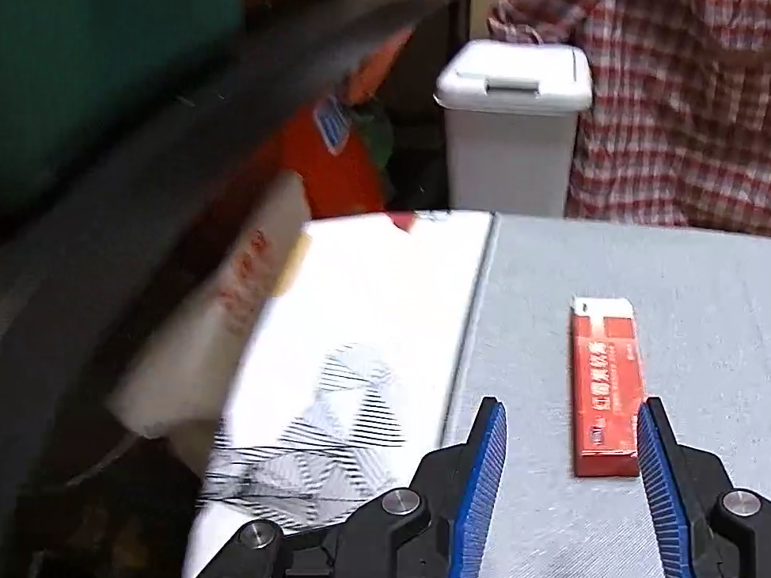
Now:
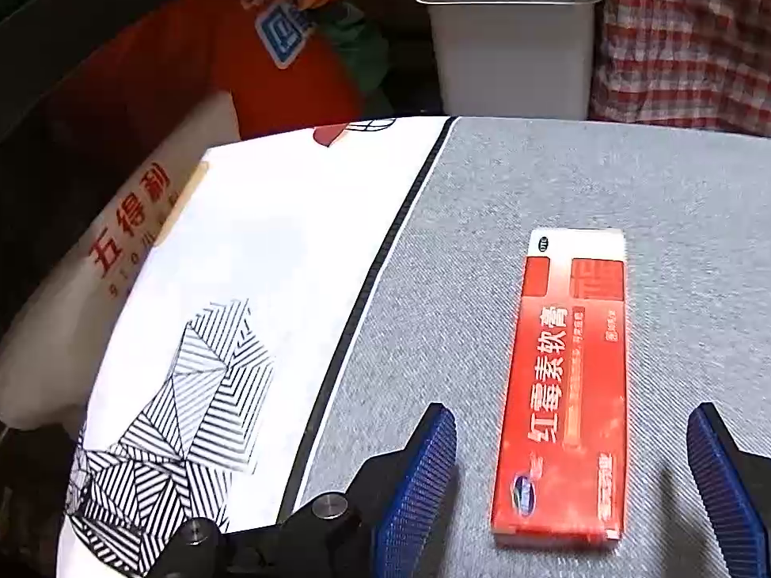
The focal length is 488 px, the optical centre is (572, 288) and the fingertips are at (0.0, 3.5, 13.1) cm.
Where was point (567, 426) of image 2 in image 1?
[613, 410]
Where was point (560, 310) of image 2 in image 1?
[600, 344]
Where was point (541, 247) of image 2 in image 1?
[583, 309]
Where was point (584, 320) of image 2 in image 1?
[615, 349]
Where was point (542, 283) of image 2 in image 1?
[587, 330]
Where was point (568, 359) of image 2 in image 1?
[609, 370]
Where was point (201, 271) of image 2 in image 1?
[326, 318]
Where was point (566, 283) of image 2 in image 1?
[601, 330]
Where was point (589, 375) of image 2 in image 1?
[621, 380]
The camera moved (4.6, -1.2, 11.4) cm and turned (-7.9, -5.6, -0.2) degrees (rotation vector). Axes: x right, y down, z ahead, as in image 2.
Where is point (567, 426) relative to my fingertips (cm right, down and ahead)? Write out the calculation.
Same point in image 1: (613, 410)
Lens distortion: small
With the camera's turn undone = (613, 410) rotated by (7.9, 5.6, 0.2) degrees = (660, 342)
Disparity in x = 660 - 567 = 93 px
Pixels from centre = 660 - 572 = 88 px
Depth = (focal length * move right - pixels from centre * move ahead) / disparity = (488 * 4.6 - 88 * 11.4) / 93 = (2244.8 - 1003.2) / 93 = 1241.6 / 93 = 13.4 cm
Right of the camera ~ -0.2 cm
Down from the camera ~ 3.9 cm
From the fingertips = (right, down, depth) - fingertips = (-0.2, 3.9, 13.4) - (0.0, 3.5, 13.1) = (-0.2, 0.4, 0.3) cm
Would closing now pinch that exact spot? yes
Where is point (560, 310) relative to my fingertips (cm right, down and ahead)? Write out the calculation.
Same point in image 1: (600, 344)
Lens distortion: small
With the camera's turn undone = (600, 344) rotated by (7.9, 5.6, 0.2) degrees = (648, 277)
Disparity in x = 648 - 560 = 88 px
Pixels from centre = 648 - 572 = 76 px
Depth = (focal length * move right - pixels from centre * move ahead) / disparity = (488 * 4.6 - 76 * 11.4) / 88 = (2244.8 - 866.4) / 88 = 1378.4 / 88 = 15.7 cm
Right of the camera = (x - centre x) * depth / focal length = (560 - 572) * 15.7 / 488 = -0.4 cm
Down from the camera = (y - centre y) * depth / focal length = (310 - 288) * 15.7 / 488 = 0.7 cm
From the fingertips = (right, down, depth) - fingertips = (-0.4, 0.7, 15.7) - (0.0, 3.5, 13.1) = (-0.4, -2.8, 2.6) cm
Would closing now pinch that exact spot? no
